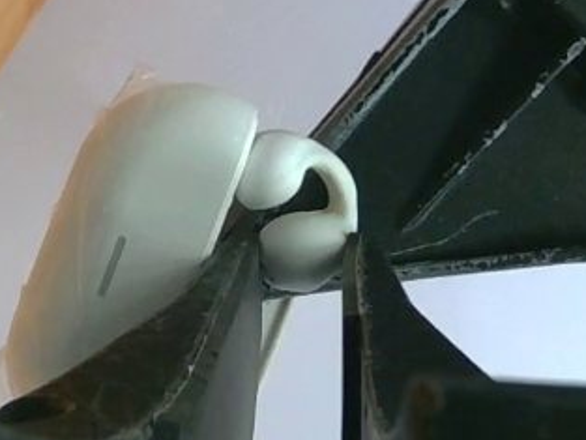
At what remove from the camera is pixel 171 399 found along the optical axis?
0.078 metres

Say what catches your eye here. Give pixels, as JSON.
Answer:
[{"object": "white bud", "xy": [306, 251]}]

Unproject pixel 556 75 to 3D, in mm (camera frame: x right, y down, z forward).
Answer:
(49, -27, 146)

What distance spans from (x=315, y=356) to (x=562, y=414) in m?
0.058

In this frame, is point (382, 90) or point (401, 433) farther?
point (382, 90)

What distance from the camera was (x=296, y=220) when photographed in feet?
0.466

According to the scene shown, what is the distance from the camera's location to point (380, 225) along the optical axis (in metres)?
0.154

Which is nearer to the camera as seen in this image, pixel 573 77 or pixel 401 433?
pixel 401 433

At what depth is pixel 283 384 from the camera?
0.083 metres

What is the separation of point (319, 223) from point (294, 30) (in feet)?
2.087

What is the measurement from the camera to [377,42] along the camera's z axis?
76.2 cm

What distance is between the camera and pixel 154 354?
9.2 cm

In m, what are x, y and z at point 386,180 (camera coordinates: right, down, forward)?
(0.018, -0.008, 0.153)

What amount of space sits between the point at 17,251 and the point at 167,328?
0.597 meters

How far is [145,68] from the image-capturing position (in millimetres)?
719

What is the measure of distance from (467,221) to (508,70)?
0.030 metres

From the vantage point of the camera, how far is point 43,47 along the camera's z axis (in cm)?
70.9

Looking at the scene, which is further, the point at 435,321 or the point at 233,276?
the point at 435,321
